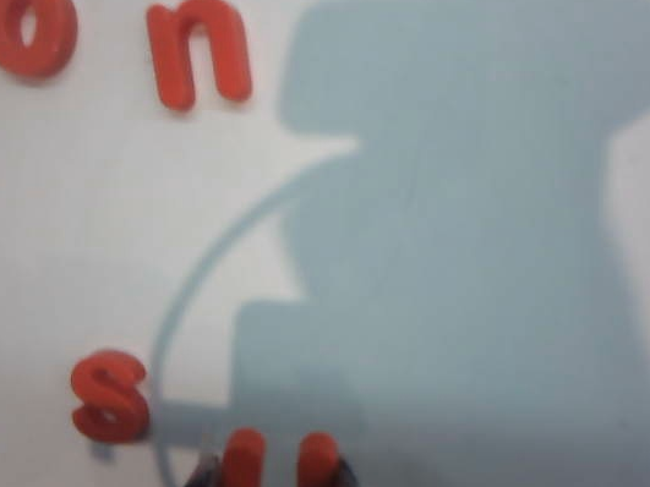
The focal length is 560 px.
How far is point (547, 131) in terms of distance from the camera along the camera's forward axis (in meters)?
0.118

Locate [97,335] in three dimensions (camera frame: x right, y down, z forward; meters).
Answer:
(-0.061, 0.025, 0.148)

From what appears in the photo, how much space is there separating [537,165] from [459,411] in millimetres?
58

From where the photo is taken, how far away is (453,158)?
4.85 inches

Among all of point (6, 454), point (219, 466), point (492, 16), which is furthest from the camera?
point (6, 454)

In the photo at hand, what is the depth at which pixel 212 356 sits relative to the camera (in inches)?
5.57

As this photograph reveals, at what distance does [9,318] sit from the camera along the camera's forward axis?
0.154 m

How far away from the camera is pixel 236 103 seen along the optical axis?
13.3cm

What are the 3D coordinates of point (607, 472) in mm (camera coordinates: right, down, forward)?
(62, 51, 122)

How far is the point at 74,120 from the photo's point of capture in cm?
14.3

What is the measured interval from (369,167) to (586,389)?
69 mm

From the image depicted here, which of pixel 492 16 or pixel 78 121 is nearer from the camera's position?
pixel 492 16

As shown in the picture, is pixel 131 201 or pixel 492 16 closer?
pixel 492 16

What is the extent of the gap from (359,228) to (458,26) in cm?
4.8

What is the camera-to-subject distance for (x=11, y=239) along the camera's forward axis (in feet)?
0.496

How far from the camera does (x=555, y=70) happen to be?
117mm

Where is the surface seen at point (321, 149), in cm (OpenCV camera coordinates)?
(-0.1, -2.2, 13.0)

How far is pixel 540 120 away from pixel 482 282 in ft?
0.120

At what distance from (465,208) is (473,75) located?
0.029 meters

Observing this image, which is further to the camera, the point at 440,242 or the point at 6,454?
the point at 6,454

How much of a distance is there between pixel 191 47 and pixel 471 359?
9.8 centimetres

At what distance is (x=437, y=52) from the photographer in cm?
12.2

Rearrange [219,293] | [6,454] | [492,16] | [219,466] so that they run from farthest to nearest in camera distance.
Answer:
[6,454] > [219,293] > [492,16] > [219,466]
